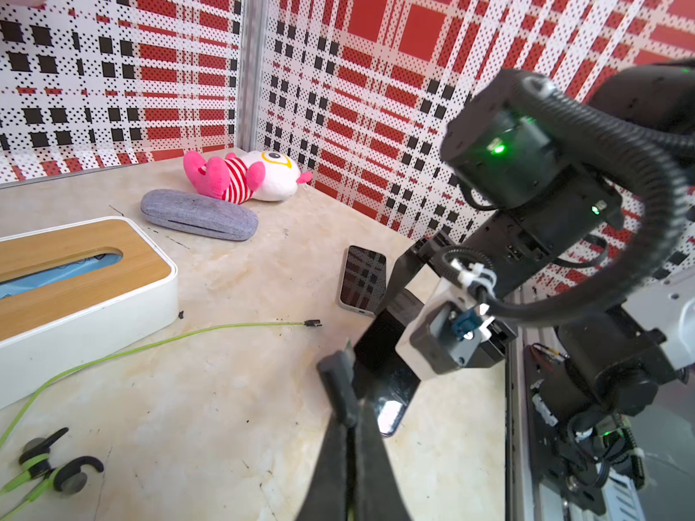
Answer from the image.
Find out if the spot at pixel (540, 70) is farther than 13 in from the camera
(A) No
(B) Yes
B

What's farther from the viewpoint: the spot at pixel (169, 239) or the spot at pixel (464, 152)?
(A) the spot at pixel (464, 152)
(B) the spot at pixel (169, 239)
B

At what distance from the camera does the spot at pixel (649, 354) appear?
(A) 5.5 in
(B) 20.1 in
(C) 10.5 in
C

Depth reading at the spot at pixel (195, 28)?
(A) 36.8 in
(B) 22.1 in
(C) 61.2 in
B

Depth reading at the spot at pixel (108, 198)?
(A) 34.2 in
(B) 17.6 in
B

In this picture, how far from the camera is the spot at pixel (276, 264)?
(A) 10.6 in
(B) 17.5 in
B

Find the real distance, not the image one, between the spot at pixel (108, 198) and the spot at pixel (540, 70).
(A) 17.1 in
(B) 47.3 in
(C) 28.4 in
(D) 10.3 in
C

